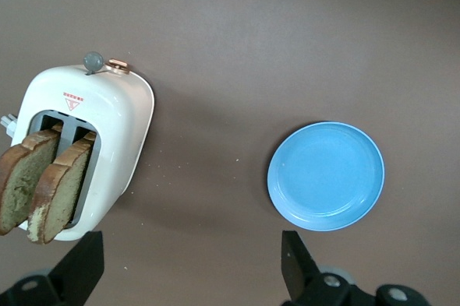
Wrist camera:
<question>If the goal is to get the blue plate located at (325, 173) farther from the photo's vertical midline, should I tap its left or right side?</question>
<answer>left</answer>
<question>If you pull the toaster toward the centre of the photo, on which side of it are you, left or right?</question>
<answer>right</answer>
